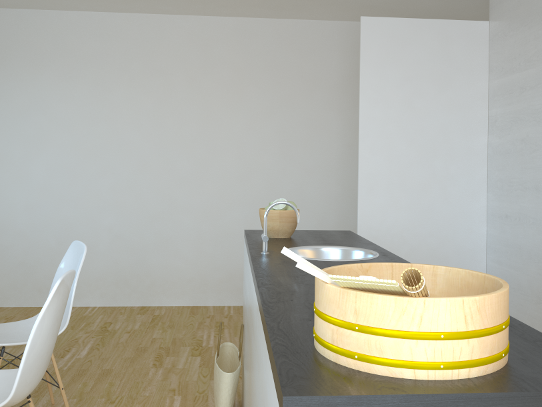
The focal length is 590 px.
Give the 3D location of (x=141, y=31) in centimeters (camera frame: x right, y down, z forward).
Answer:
(-120, -159, 538)

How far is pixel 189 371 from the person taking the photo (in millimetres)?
3826

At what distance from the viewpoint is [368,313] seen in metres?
1.04

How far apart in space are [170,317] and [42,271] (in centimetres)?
131

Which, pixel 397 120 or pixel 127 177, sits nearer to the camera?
pixel 397 120

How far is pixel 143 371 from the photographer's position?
383 centimetres

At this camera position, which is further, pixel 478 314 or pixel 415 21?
pixel 415 21

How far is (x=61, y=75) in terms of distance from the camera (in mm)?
5359

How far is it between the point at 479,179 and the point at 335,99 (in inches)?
68.8

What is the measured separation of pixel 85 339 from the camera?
4498mm

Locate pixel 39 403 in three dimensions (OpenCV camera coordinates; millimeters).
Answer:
(-1256, 1081, 3305)

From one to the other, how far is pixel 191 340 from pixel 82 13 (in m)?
3.10

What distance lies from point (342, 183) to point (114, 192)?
83.7 inches

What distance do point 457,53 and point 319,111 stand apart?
63.5 inches

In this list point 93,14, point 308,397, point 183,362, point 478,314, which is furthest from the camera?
point 93,14

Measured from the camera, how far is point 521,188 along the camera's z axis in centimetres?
380

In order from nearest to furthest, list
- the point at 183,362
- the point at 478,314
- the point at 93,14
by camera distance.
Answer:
1. the point at 478,314
2. the point at 183,362
3. the point at 93,14

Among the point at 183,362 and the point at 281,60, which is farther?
the point at 281,60

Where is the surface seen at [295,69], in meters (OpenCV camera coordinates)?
(0.23, -1.27, 5.50)

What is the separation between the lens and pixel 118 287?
5.51 metres

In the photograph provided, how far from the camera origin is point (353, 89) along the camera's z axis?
5551 millimetres

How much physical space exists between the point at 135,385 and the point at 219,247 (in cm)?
211

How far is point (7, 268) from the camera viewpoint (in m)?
5.44
